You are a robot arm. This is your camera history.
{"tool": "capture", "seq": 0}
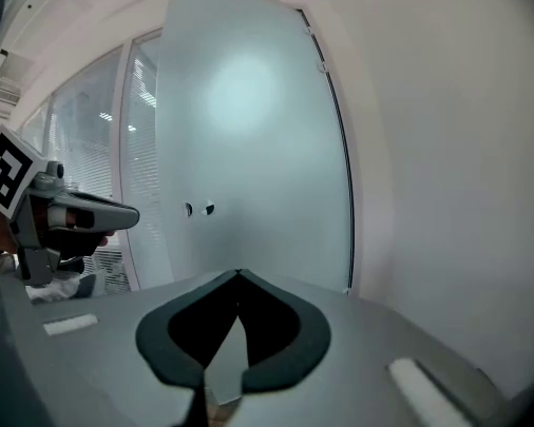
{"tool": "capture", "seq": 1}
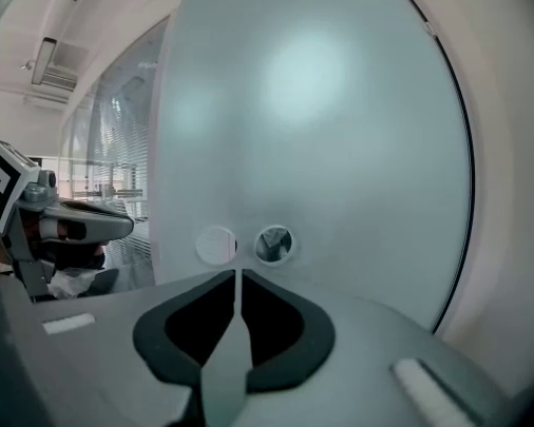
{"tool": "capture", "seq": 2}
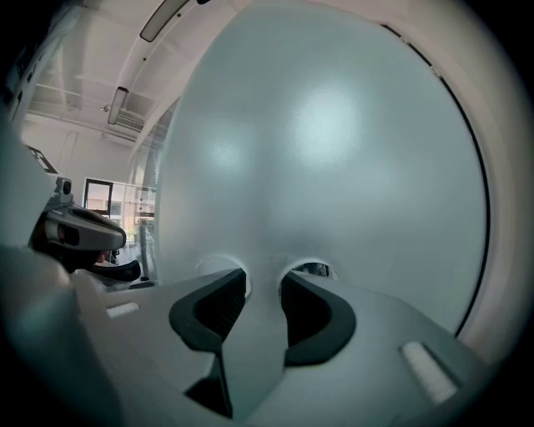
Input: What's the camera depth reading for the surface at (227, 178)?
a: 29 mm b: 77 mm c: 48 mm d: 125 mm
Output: d
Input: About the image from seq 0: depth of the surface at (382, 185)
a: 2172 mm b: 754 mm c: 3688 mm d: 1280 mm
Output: b
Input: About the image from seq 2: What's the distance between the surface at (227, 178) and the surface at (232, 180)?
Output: 6 mm.
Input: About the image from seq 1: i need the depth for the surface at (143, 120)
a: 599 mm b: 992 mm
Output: a
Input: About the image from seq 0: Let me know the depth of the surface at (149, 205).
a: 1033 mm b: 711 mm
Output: b
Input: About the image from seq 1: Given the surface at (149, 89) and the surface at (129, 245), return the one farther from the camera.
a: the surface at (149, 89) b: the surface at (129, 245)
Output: b
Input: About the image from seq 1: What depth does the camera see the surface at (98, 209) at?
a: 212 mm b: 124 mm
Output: b
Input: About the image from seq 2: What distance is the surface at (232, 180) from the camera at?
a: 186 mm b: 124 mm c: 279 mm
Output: b
